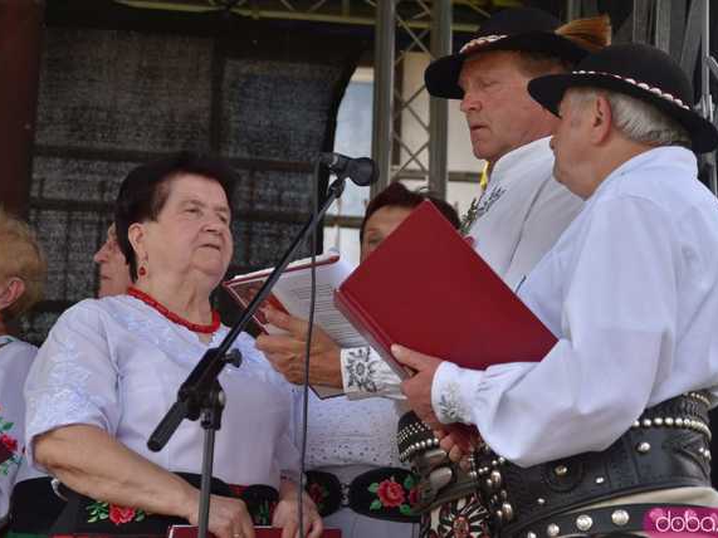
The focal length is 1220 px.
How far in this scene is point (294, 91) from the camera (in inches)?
239

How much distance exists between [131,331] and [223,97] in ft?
10.1

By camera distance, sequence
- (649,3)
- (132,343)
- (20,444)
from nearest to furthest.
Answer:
(132,343) < (20,444) < (649,3)

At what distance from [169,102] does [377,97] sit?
1.03 m

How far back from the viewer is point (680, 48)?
4525 millimetres

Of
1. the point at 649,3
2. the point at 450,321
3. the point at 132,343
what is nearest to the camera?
the point at 450,321

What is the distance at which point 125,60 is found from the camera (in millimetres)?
6026

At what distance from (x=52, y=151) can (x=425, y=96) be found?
2.99m

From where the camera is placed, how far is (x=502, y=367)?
2.19 meters

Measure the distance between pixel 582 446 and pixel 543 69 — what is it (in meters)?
1.28

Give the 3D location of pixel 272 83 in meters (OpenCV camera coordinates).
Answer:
(-0.43, -0.92, 6.07)

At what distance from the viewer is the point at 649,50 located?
7.94 feet

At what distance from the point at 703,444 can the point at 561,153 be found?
0.63 metres

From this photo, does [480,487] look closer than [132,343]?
Yes

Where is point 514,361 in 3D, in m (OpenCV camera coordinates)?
(0.28, 0.17, 2.23)

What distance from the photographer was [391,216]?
398 centimetres

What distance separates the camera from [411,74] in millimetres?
7956

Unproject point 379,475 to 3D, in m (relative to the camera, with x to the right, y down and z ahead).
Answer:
(0.06, 0.60, 3.55)

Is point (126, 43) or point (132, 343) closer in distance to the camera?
point (132, 343)

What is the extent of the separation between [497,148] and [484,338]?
94 centimetres

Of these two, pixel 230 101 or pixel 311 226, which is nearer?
pixel 311 226

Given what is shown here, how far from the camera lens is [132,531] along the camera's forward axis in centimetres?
287

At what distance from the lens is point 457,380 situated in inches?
87.0
